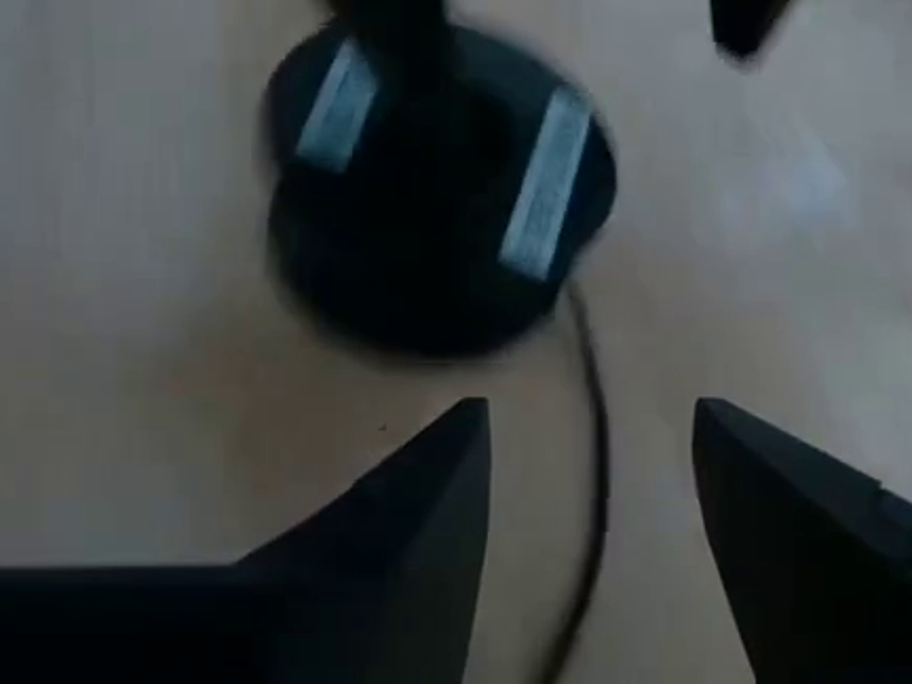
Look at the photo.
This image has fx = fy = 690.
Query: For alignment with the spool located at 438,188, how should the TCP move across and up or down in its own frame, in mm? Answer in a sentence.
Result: The gripper should go 28mm to the left and 30mm up.
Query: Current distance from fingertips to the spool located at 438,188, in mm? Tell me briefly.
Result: Estimated at 56mm.
